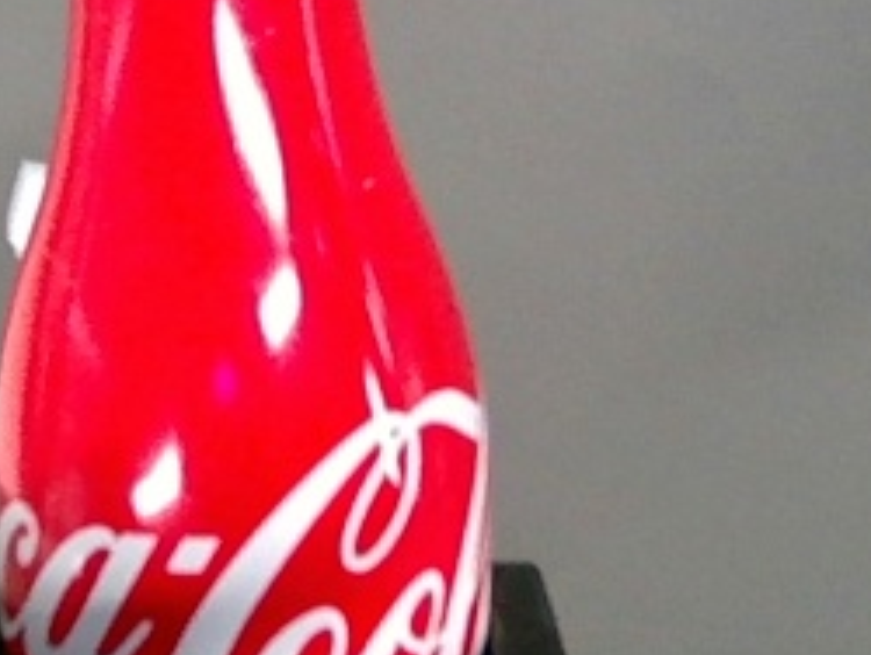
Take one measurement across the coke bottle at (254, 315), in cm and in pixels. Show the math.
Physical size ≈ 4.3 cm
Endpoints: (12, 315), (461, 315)
Size in pixels = 461 − 12 = 449 px
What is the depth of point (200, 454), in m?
0.12
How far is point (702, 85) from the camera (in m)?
0.46
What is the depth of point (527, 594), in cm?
13.8
